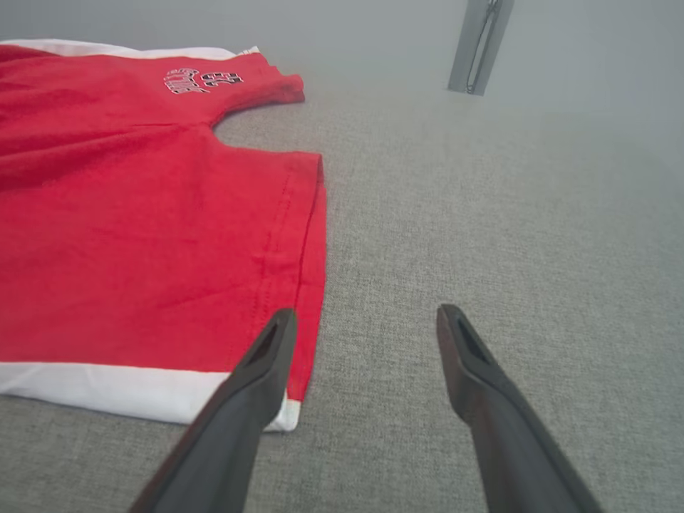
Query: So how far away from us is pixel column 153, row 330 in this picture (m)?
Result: 0.144
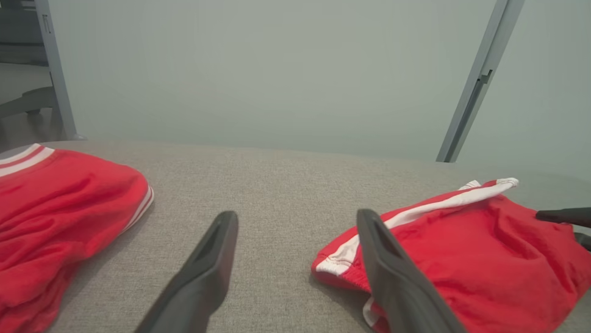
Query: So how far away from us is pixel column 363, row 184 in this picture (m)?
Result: 0.388
